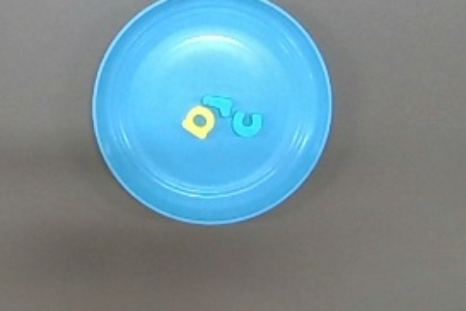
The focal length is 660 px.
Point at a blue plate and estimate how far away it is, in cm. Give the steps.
Position in the image: (212, 93)
Edge pixels: (93, 105), (330, 105)
Size in pixels = 330 − 93 = 237 px
Real size ≈ 19.6 cm
Distance from the camera = focal length × real size ÷ size in pixels = 660 × 19.6 ÷ 237 = 54.6 cm
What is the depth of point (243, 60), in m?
0.558
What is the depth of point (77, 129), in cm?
57.7
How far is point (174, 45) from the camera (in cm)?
55.7
